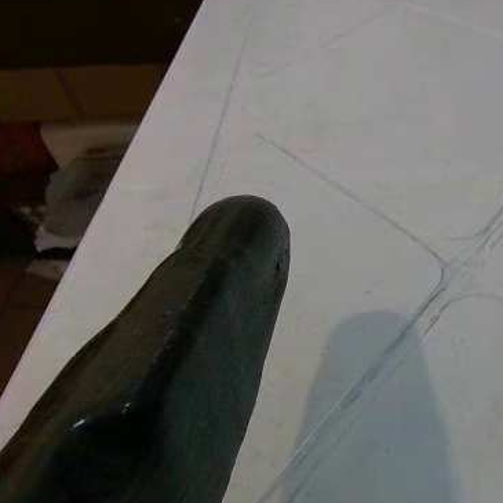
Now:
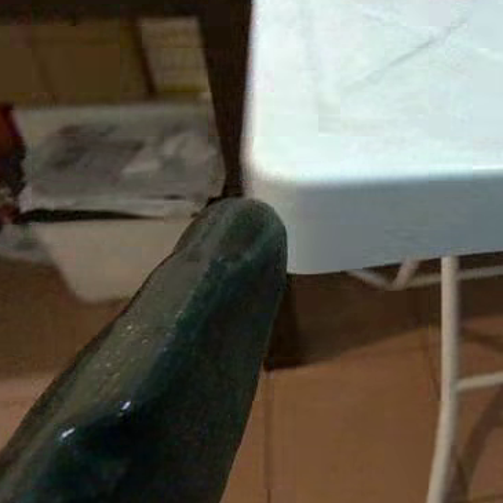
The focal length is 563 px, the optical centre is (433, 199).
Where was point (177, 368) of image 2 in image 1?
on the gripper
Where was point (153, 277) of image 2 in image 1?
on the gripper
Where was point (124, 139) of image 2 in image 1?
hidden
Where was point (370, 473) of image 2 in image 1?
out of view
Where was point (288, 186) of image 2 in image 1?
out of view
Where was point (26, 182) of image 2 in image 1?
[43, 217]
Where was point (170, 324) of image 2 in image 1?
on the gripper
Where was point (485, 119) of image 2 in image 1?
out of view
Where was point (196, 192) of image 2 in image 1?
hidden
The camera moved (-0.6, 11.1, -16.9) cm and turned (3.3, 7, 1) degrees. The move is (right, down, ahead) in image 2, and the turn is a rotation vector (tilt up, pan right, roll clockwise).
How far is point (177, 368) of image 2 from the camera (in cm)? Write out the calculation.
In image 1: it moves with the camera, so can't triangulate
Depth by eye ≈ 6.1 cm
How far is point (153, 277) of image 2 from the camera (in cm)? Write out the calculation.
In image 1: it moves with the camera, so can't triangulate
Depth by eye ≈ 7.3 cm
